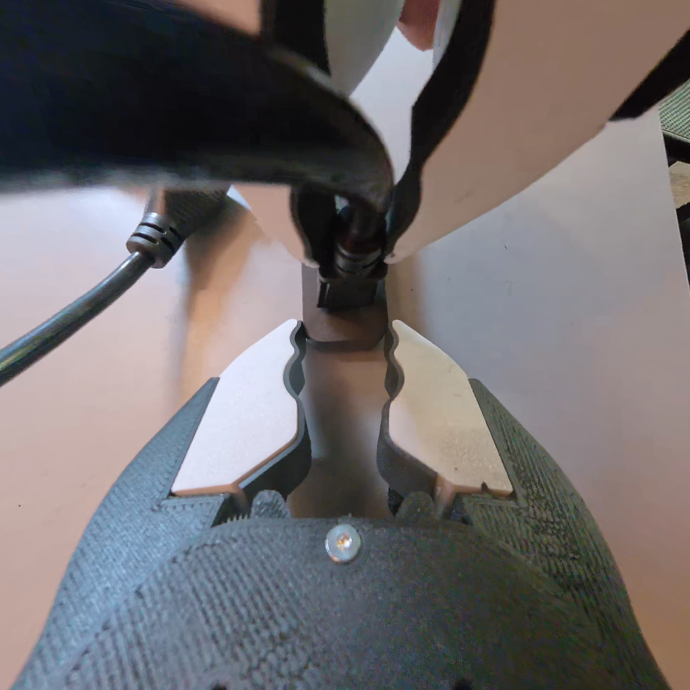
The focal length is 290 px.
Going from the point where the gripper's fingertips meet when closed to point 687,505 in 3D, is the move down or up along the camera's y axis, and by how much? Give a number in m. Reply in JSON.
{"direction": "down", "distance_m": 0.086}

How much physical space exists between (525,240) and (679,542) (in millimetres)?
165

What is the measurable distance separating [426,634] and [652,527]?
6.68 inches

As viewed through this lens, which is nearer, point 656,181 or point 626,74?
point 626,74

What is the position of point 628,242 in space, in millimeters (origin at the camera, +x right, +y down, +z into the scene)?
(168, -61, 171)

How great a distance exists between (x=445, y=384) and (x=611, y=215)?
0.18 m

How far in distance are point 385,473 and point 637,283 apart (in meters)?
0.19

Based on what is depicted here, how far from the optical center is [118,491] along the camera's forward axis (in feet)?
0.20

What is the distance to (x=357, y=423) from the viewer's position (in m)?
0.14

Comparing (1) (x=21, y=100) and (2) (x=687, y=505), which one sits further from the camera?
(2) (x=687, y=505)

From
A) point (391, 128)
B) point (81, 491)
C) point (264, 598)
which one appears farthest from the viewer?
point (391, 128)

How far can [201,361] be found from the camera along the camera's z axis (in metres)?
0.14

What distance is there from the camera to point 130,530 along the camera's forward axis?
5.5 cm

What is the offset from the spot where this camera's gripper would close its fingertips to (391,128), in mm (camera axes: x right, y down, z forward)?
(30, -128, 38)

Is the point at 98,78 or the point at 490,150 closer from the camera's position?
the point at 98,78

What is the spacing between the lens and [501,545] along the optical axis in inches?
2.10

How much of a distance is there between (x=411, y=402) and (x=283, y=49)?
77mm

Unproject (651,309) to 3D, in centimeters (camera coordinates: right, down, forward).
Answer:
(17.2, -2.0, 16.2)

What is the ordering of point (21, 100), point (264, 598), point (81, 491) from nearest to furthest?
point (21, 100)
point (264, 598)
point (81, 491)

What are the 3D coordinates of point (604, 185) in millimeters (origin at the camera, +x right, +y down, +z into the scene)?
(161, -99, 180)

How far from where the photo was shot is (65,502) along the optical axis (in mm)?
126

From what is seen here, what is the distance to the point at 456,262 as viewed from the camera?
16.3 centimetres

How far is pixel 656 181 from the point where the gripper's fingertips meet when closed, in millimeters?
221

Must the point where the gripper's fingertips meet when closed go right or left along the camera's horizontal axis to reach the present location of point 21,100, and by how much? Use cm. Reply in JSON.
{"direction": "left", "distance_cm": 2.6}

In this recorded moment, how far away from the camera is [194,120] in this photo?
29 millimetres

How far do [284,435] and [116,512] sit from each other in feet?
0.12

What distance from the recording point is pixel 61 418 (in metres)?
0.13
